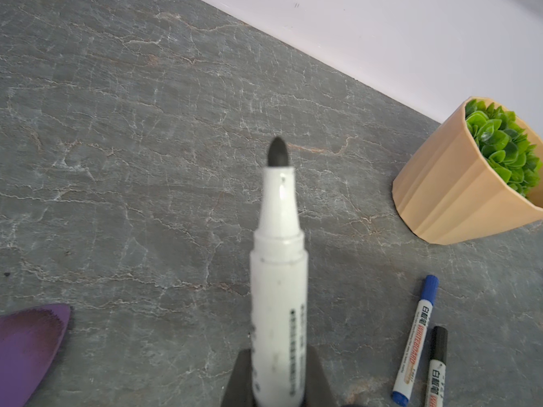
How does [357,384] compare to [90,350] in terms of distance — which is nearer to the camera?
[90,350]

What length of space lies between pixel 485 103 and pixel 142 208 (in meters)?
0.374

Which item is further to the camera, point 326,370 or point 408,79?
point 408,79

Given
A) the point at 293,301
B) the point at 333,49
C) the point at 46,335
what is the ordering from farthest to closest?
the point at 333,49, the point at 46,335, the point at 293,301

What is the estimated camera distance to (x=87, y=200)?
236mm

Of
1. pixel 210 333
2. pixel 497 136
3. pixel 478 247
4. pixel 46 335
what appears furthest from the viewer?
pixel 478 247

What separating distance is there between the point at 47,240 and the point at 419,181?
361 mm

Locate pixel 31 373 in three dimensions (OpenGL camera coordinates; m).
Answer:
(-0.145, -0.096, -0.163)

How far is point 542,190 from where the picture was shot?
0.974ft

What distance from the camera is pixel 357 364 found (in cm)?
25.3

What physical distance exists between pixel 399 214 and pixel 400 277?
0.077 metres

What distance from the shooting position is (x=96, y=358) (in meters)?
0.191

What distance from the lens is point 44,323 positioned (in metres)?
0.183

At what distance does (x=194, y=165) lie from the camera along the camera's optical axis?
0.287m

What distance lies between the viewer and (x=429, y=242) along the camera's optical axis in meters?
0.350

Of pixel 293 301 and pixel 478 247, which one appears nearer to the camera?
pixel 293 301

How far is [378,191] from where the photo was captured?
36.6 cm

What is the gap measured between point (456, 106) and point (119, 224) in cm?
55.7

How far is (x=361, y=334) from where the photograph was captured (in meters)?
0.267

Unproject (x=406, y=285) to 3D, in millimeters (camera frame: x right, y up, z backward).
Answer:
(154, -88, -313)

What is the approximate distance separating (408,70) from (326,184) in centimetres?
27.6

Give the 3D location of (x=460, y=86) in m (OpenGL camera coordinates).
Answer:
(0.321, 0.185, -0.471)

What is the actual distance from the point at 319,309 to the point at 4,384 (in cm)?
22.8
